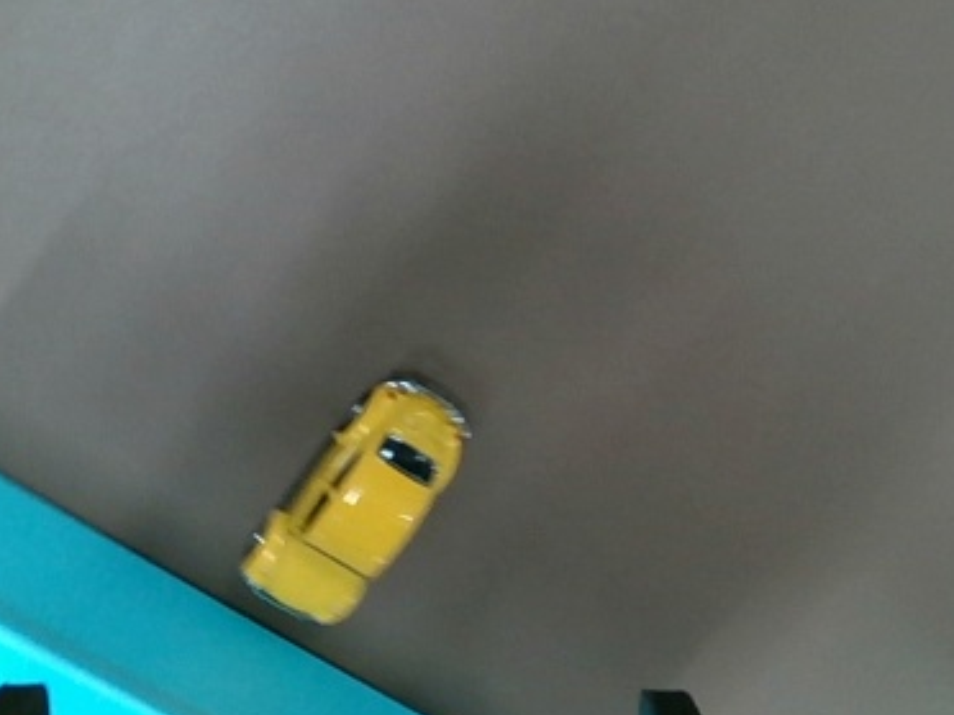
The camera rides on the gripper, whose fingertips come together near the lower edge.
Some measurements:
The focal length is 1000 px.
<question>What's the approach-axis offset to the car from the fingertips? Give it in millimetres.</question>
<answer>214 mm forward.</answer>
